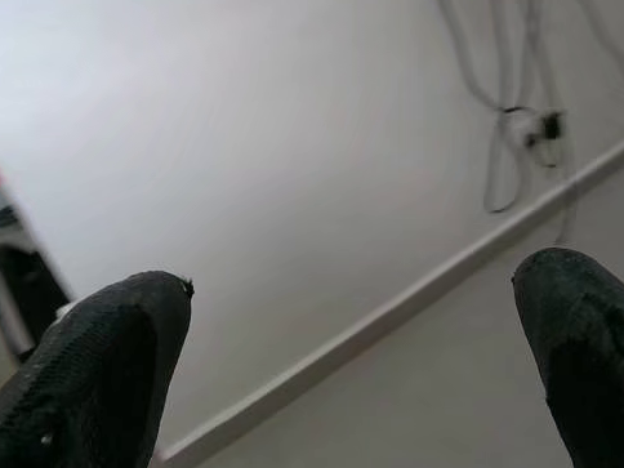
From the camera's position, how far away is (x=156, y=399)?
83 mm

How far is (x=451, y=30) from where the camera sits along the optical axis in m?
1.05

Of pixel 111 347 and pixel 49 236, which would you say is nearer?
pixel 111 347

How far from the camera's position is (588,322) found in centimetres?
7.5

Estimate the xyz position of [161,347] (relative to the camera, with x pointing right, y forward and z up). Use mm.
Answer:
(-24, 85, -18)

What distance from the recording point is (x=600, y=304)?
0.07 meters

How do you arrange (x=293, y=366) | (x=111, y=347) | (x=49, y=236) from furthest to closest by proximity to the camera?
(x=293, y=366) → (x=49, y=236) → (x=111, y=347)

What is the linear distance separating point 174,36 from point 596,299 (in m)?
0.84

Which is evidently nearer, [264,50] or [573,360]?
[573,360]

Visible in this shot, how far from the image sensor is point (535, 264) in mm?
96

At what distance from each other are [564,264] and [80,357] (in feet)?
0.25

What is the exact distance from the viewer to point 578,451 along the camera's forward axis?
0.08 m

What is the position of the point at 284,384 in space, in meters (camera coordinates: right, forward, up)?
(-0.058, 1.102, -0.316)

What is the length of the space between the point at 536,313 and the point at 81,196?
0.82 m

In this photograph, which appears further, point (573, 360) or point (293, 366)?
point (293, 366)

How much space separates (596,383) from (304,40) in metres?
0.91

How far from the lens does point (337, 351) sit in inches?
45.25

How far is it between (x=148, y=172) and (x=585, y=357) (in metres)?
0.83

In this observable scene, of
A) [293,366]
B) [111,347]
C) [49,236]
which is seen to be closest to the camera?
[111,347]

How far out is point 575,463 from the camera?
8.2cm

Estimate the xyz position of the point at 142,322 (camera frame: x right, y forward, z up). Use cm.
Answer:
(-2.5, 7.9, -1.3)

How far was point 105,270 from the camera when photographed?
85.8 cm

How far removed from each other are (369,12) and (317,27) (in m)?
0.11
